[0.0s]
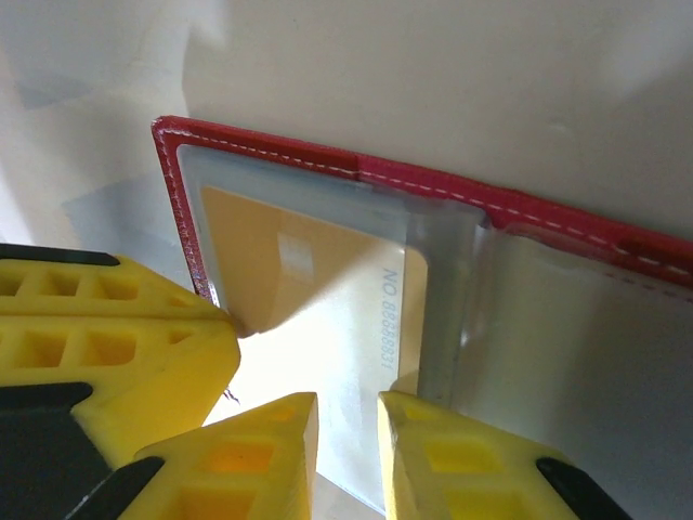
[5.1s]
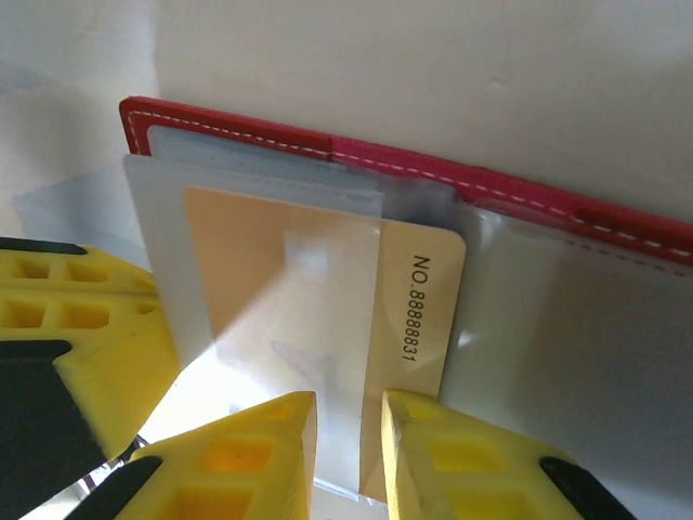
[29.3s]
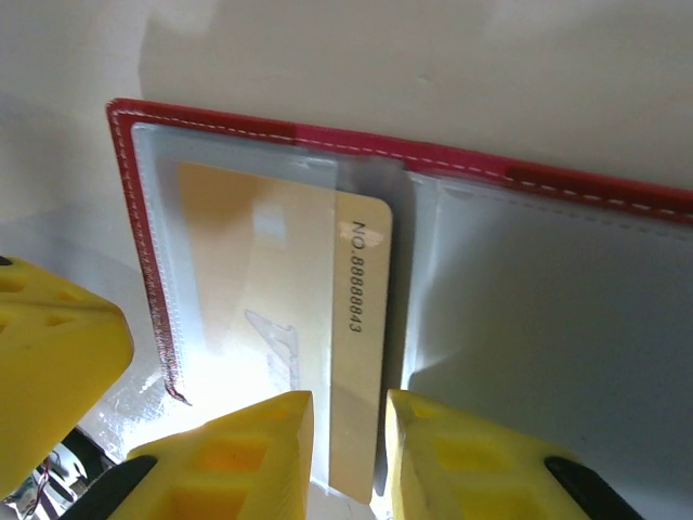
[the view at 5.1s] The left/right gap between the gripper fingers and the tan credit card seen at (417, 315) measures 1.2 cm to the right.
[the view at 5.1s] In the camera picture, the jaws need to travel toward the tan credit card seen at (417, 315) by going up.
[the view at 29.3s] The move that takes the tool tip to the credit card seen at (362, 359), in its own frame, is 0.3 cm to the right, 0.9 cm up and 0.7 cm forward.
